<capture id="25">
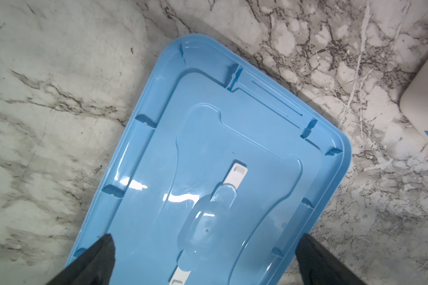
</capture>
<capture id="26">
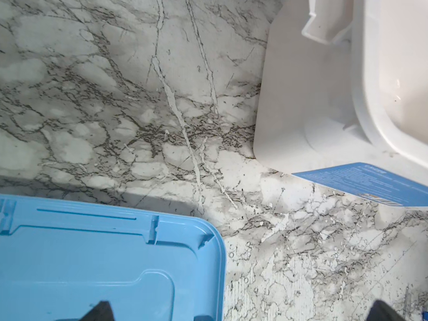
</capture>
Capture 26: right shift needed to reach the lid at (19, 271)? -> No.
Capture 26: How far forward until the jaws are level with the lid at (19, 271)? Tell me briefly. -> Close to 3.0 inches.
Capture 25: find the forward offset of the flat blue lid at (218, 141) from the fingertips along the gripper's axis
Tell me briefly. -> Looks like 4.5 inches.
